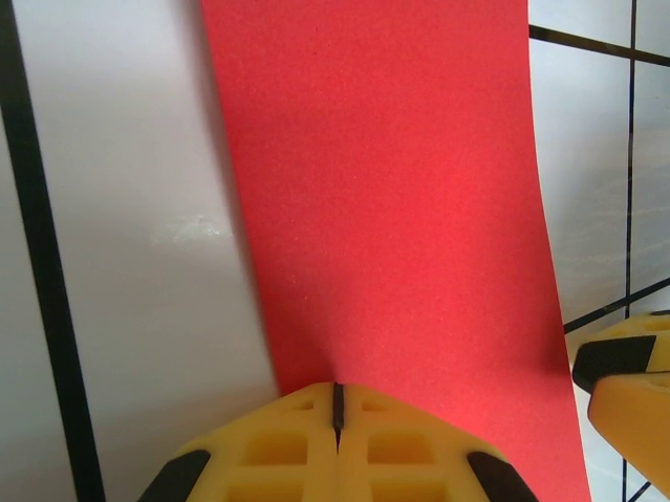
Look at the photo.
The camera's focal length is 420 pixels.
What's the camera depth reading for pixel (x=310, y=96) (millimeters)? Approx. 87 mm.
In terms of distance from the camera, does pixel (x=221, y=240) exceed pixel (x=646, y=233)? No.
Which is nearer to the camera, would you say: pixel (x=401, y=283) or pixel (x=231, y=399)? Pixel (x=231, y=399).
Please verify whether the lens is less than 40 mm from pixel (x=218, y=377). No.
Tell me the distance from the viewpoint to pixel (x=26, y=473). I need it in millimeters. Approx. 65 mm.
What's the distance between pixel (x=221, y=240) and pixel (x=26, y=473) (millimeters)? Approx. 49 mm.
